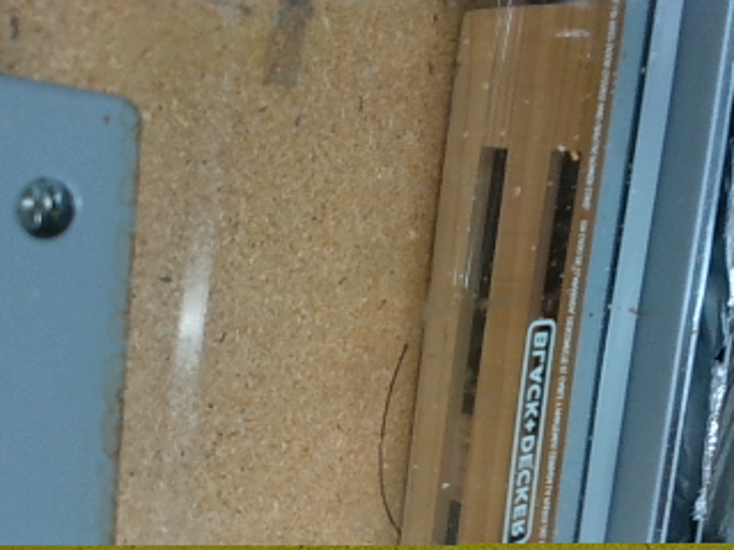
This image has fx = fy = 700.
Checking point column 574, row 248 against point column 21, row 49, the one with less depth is point column 21, row 49.
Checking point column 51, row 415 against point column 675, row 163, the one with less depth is point column 51, row 415.
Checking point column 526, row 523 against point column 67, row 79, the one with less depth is point column 67, row 79.
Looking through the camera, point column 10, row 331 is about 80 millimetres away.
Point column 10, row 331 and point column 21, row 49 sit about 78 millimetres from each other.
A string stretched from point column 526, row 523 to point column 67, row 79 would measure 153 millimetres.
